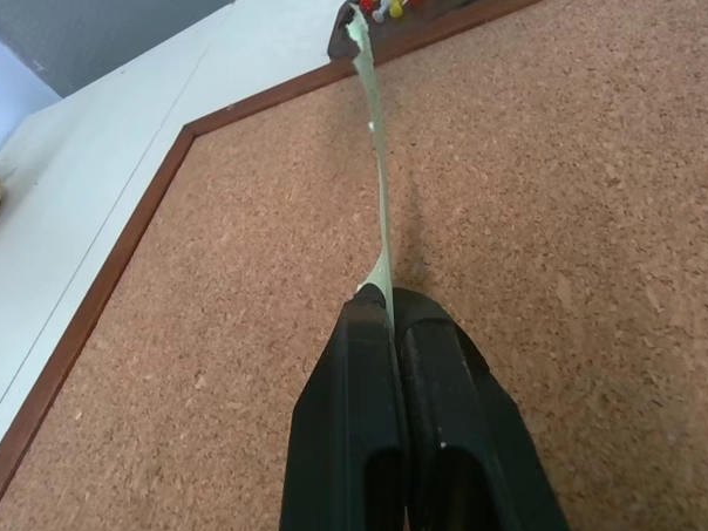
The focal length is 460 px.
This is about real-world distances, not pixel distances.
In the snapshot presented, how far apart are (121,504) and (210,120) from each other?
0.215 metres

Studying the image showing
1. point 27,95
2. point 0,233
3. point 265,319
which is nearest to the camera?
point 265,319

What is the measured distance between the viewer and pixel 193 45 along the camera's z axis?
18.31 inches

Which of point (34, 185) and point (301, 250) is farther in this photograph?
point (34, 185)

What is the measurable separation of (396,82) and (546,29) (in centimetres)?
6.2

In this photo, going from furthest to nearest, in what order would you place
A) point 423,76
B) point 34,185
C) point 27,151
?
point 27,151
point 34,185
point 423,76

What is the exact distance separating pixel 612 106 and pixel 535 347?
81 millimetres

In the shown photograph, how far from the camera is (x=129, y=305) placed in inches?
7.74

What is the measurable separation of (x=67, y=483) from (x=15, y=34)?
74.6 cm

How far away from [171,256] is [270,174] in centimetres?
5.7

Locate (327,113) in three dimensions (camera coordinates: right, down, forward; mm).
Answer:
(-13, -72, 216)

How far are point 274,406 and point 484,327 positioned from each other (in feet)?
0.199

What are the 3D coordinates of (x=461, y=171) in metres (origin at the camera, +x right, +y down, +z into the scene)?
(0.035, -0.030, 0.149)

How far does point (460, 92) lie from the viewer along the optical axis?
17.6cm

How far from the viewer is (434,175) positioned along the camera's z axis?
0.506ft

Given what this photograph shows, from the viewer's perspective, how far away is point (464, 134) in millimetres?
160

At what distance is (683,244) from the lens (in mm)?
102

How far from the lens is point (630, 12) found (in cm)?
15.6

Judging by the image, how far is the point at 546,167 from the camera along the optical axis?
0.437 ft

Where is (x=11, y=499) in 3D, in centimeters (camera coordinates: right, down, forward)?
(-12.0, 8.2, 15.7)

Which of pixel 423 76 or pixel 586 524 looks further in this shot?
pixel 423 76

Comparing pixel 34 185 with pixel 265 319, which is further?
pixel 34 185

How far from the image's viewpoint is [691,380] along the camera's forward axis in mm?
86
